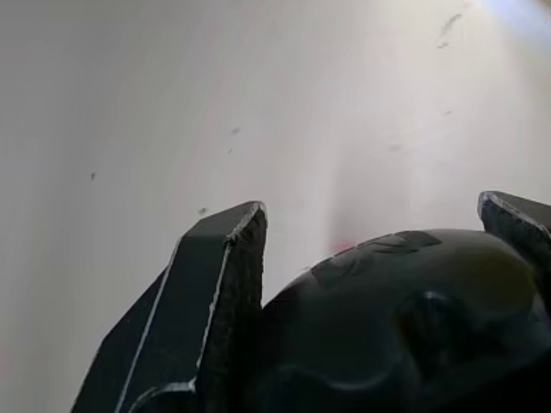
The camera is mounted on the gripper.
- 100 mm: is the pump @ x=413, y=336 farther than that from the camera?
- no
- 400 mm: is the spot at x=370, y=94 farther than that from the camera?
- no
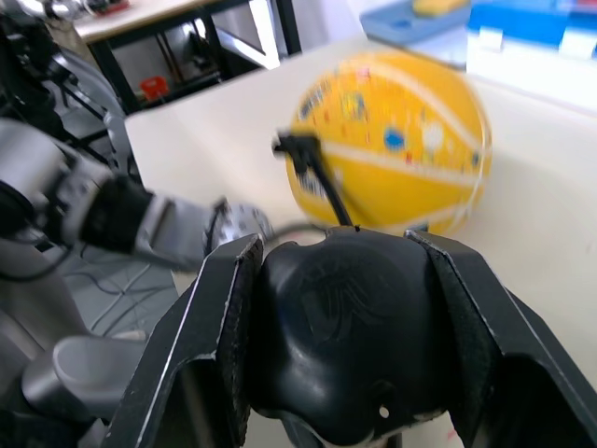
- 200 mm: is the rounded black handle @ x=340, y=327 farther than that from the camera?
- no
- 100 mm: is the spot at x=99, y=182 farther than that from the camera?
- yes
